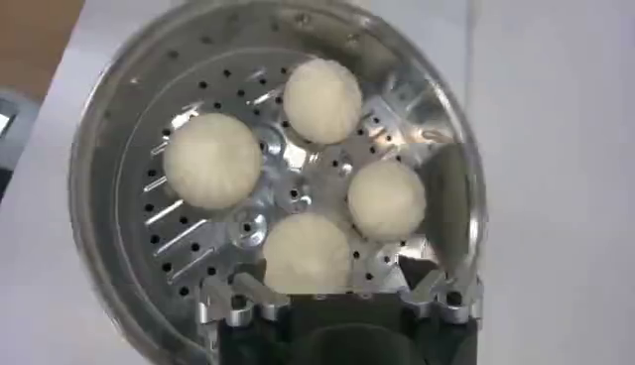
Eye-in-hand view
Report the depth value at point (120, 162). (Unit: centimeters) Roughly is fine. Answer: around 24 centimeters
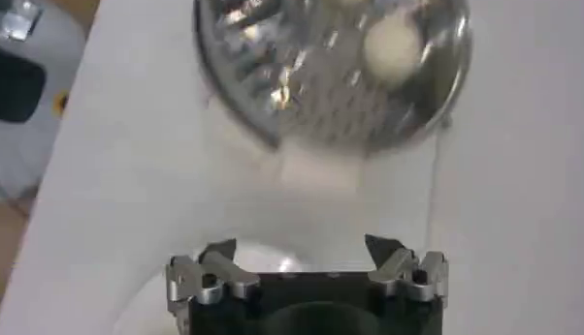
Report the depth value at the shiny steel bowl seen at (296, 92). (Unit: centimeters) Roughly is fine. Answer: around 36 centimeters
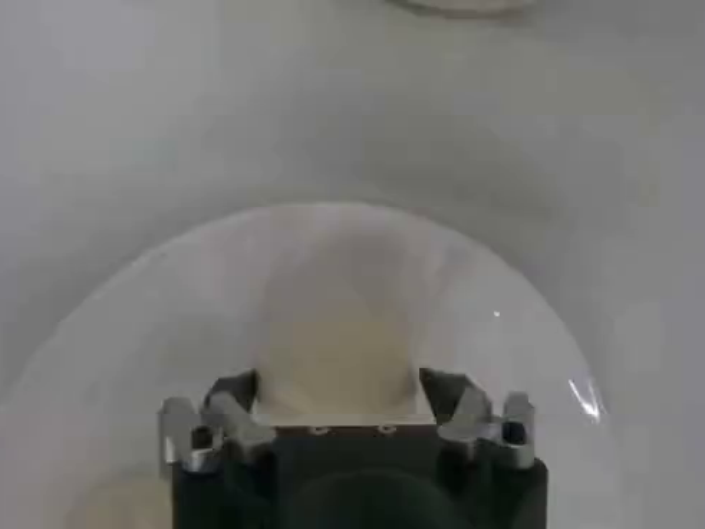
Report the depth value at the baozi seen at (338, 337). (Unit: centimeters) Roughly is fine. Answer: around 22 centimeters
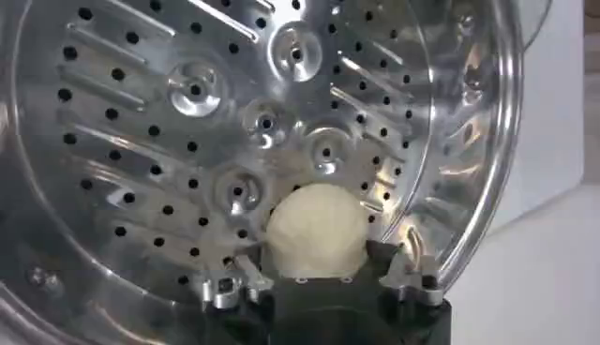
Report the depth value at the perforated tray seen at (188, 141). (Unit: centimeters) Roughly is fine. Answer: around 20 centimeters
